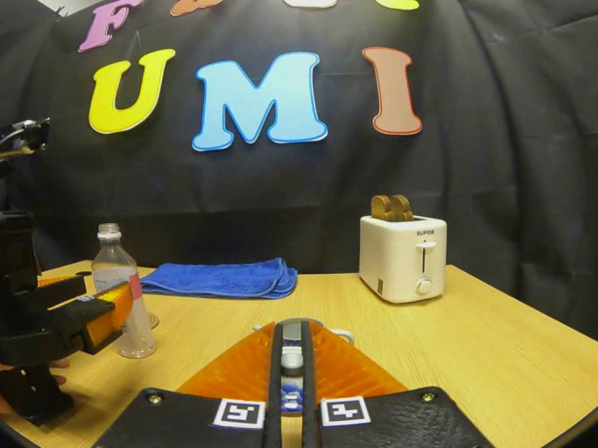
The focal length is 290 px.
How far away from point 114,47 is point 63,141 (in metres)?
0.418

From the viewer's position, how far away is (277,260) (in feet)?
2.144

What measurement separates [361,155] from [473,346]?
54.4 cm

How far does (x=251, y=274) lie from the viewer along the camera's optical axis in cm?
61.2

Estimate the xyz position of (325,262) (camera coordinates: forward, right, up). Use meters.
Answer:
(0.694, 0.066, -0.109)

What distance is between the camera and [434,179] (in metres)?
0.680

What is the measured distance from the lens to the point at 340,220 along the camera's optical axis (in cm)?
68.1

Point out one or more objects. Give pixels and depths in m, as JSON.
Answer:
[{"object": "small teapot lid", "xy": [294, 360], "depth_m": 0.112}]

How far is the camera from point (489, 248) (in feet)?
2.067

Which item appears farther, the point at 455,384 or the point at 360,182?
the point at 360,182

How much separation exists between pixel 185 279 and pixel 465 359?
1.793ft

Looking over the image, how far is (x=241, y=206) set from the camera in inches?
26.58

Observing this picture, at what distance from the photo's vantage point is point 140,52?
640 mm

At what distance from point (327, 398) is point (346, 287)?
0.518 m

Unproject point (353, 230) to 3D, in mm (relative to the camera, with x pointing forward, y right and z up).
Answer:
(683, 134, -19)

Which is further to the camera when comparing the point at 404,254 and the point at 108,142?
the point at 108,142

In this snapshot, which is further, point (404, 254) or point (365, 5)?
point (365, 5)

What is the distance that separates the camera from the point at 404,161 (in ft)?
2.220
